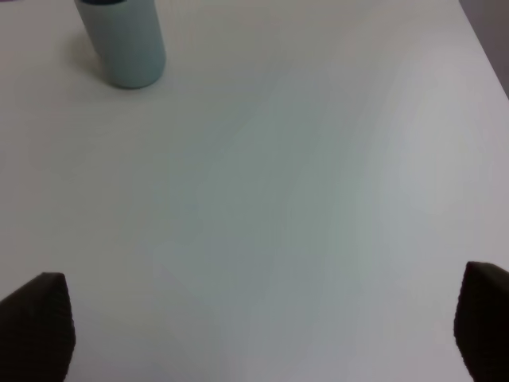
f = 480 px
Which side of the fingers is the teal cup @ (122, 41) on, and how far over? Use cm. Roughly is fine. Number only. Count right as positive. -11
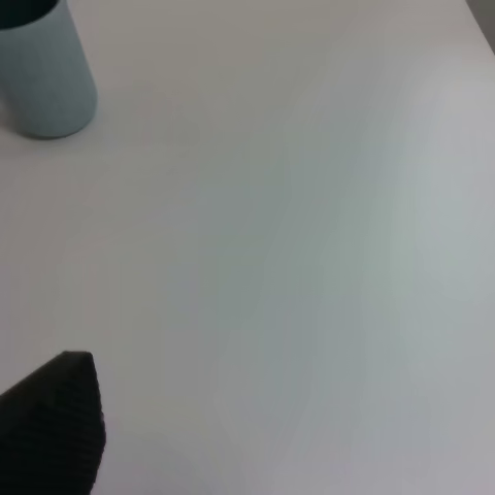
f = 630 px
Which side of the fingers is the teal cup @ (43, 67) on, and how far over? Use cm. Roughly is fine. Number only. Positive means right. -18
